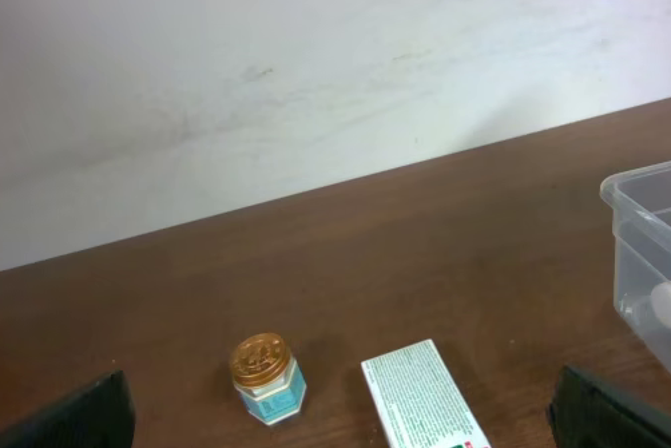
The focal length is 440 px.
In the wrist camera image, pointing straight at the box near (435, 436) requires the gripper to move down.
Distance from the fingertips to the small gold-lidded jar near (262, 364): 19.7 cm.
Seen from the wrist camera, the box near (435, 436) is offset from the fingertips by 4.8 cm to the right.
The gripper's remaining advance to be level with the box near (435, 436) is 8.8 cm.
